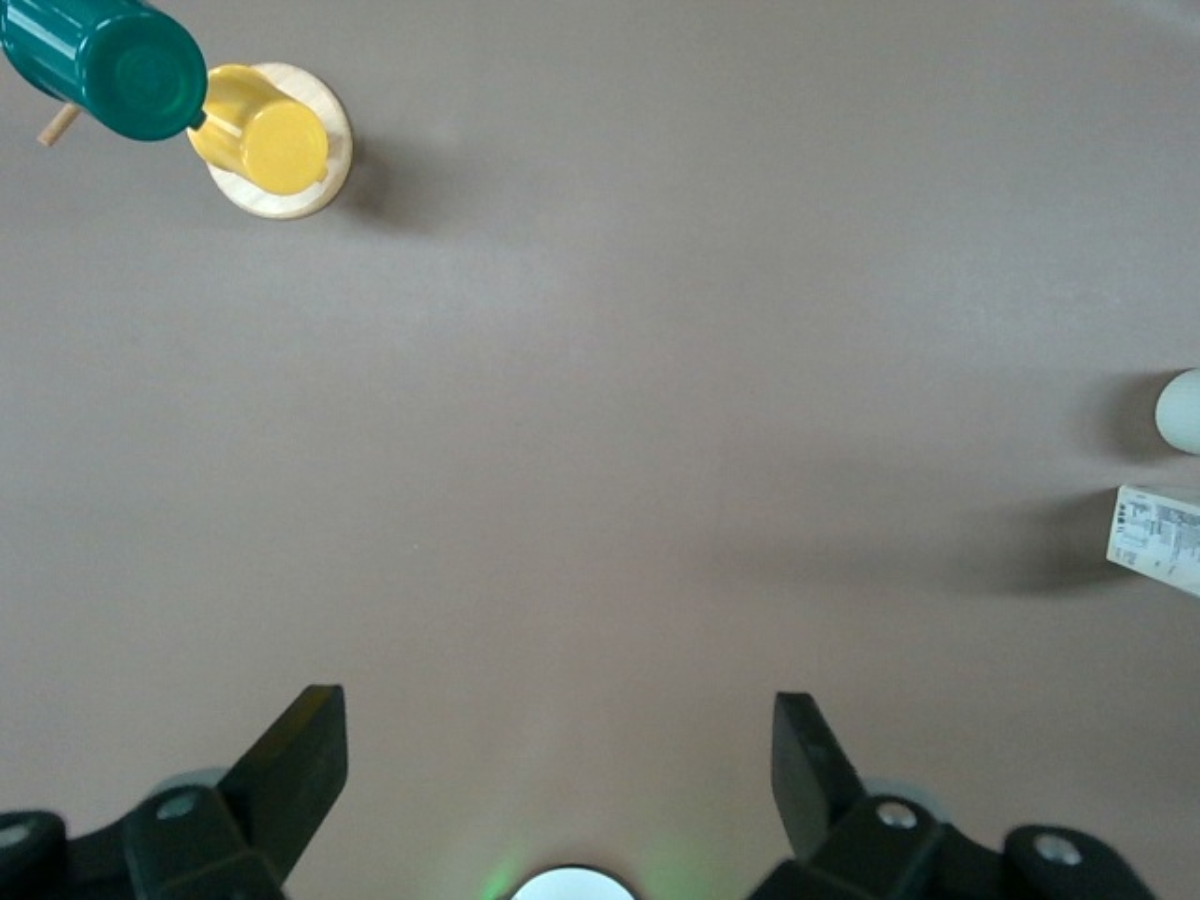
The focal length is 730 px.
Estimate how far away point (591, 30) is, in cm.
62.2
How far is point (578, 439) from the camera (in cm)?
67.8
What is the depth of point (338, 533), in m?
0.70
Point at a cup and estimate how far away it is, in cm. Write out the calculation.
Position in the image: (259, 135)
Opposite edges: (241, 175), (282, 93)
Apparent size = √((282 - 241)² + (175 - 93)²) = 92 px
True size ≈ 6.3 cm
Depth = focal length × true size / apparent size = 730 × 6.3 / 92 = 50.0 cm
